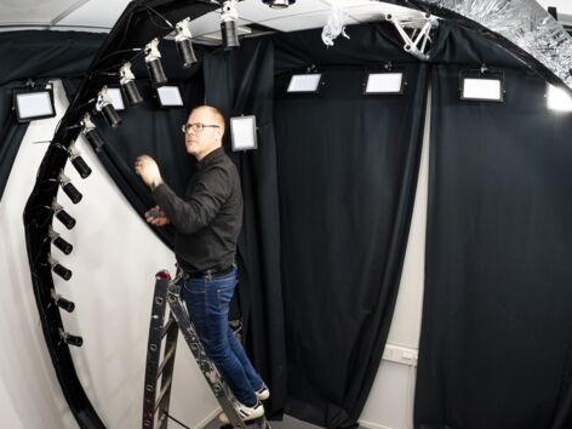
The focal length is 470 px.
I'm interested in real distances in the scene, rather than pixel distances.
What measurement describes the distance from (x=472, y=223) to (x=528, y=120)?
2.50 feet

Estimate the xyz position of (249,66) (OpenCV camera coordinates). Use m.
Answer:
(-0.25, -1.05, 3.38)

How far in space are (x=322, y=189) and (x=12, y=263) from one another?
1986mm

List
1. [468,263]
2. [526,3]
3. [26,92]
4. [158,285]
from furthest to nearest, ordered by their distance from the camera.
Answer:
[468,263] → [26,92] → [158,285] → [526,3]

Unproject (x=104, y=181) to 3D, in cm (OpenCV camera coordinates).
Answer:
(-112, -21, 309)

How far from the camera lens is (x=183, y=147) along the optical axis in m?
3.50

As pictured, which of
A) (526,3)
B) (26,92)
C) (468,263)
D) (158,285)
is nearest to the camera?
(526,3)

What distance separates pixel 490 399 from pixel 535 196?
4.83 feet

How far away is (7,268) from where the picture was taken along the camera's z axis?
259 cm

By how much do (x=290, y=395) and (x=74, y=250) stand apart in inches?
83.4

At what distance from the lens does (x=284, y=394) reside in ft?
12.6

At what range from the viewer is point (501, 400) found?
311cm

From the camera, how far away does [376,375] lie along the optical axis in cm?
363

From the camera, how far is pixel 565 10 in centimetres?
214

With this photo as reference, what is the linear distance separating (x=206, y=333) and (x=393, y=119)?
1.91m

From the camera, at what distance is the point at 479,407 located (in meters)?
3.19

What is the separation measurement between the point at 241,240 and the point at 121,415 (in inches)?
55.8

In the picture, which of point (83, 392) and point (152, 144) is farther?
point (152, 144)

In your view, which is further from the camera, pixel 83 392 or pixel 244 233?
pixel 244 233

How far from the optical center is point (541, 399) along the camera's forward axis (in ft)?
9.79

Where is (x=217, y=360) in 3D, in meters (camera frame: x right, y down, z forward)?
(-0.33, 0.73, 2.37)

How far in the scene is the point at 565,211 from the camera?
2799mm
